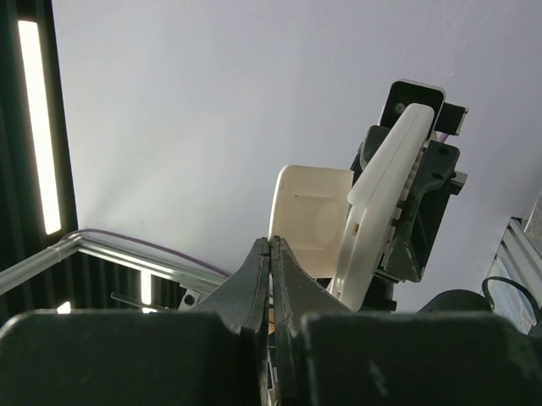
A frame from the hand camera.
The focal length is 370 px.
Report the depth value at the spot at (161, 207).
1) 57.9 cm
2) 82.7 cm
2
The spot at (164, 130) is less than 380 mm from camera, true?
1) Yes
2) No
2
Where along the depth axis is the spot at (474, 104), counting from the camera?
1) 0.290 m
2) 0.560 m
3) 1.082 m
2
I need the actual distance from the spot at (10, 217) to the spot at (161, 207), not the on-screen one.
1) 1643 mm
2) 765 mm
1
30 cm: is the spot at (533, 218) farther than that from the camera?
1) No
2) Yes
2
